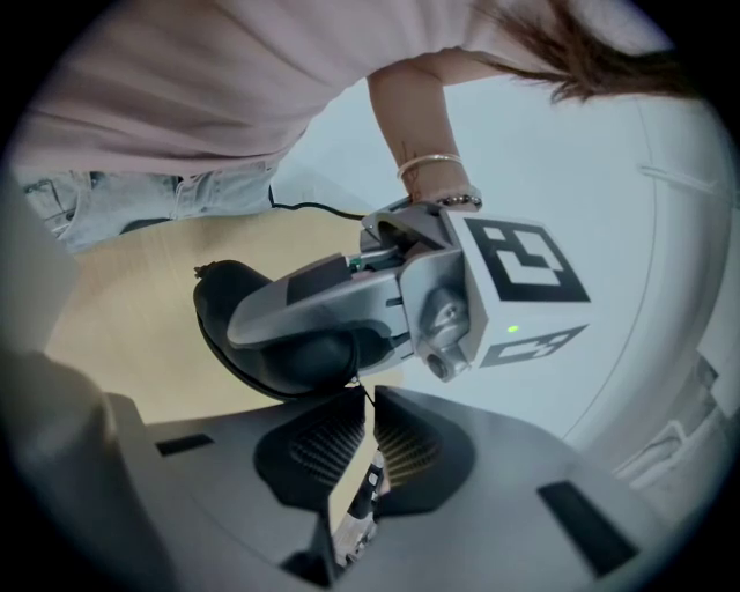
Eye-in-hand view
Where along the depth axis is the surface at [504, 337], counting from the camera? Use inches. Reply in plain English.
Looking through the camera, the surface at [504, 337] is about 2.4 in away.
At what distance from the camera does the case seen at [228, 315] appear? Use inches. Reply in plain English.
The distance between the camera and the case seen at [228, 315] comes out to 3.6 in.
Estimate the distance between the camera and the surface at [348, 280]. Use inches. Reply in plain English.
Along the camera's viewing axis, the surface at [348, 280] is 3.1 in out.
With the surface at [466, 361] as zero, what's the depth of the surface at [301, 257]? Use inches. Reply in plain English.
Compared with the surface at [466, 361], the surface at [301, 257] is farther from the lens by 11.7 in.
What's the as-the-crow-flies distance from the case seen at [228, 315] to the surface at [288, 252]? Use inches. Reply in plain English.
The distance separating the case seen at [228, 315] and the surface at [288, 252] is roughly 11.7 in.
I want to know how far the surface at [436, 150] is from the camera. Use inches. Reply in plain English.
The surface at [436, 150] sits 4.8 in from the camera.
Need depth of the surface at [239, 249] from the camera. Use inches. Reply in plain English.
From the lens, the surface at [239, 249] is about 10.2 in away.
How far does the surface at [301, 257] sit from the surface at [504, 337]? Use inches. Reply in plain English.
Straight-line distance, the surface at [504, 337] to the surface at [301, 257]: 15.8 in.
